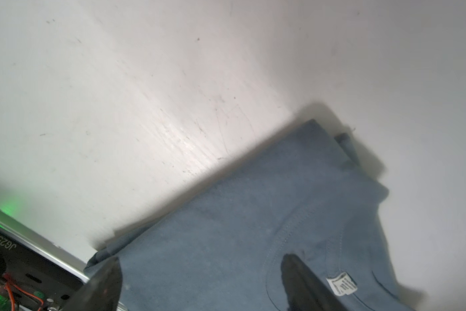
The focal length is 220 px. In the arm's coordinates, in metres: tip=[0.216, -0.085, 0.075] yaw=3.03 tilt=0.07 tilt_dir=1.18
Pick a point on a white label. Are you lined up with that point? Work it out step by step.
White label: pixel (342, 284)
Going straight down, the gripper lands at: (206, 167)
Gap right in the image ≈ 0.114 m
Gap up in the image ≈ -0.102 m
Image right, in the arm's axes = (cos(yaw), sin(yaw)) = (cos(3.03), sin(3.03)) = (-0.994, 0.111)
Image up, in the arm's axes = (-sin(yaw), cos(yaw)) = (-0.111, -0.994)
Move = gap right × image right + gap up × image up = 0.114 × (-0.994, 0.111) + (-0.102) × (-0.111, -0.994) = (-0.102, 0.114) m
Goal = tip + move = (0.216, -0.085) + (-0.102, 0.114) = (0.114, 0.029) m
Distance to move = √((-0.102)² + 0.114²) = 0.153 m
Lined up (within 0.02 m)? 0.153 ≥ 0.02, so no
